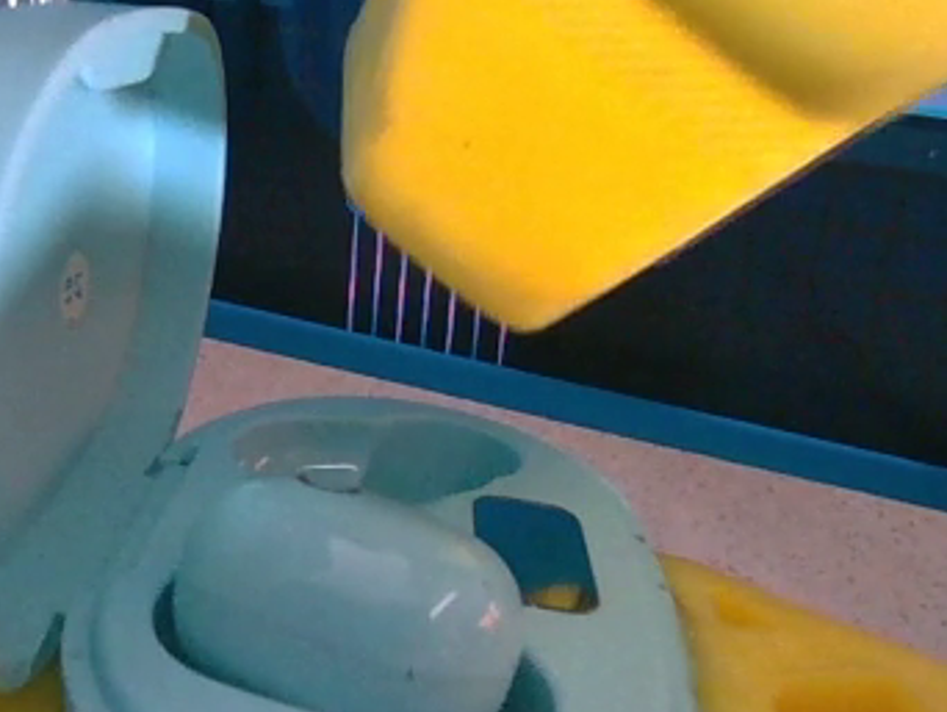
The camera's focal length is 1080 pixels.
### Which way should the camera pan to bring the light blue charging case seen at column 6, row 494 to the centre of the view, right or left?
left

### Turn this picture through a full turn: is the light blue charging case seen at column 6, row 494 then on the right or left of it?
left

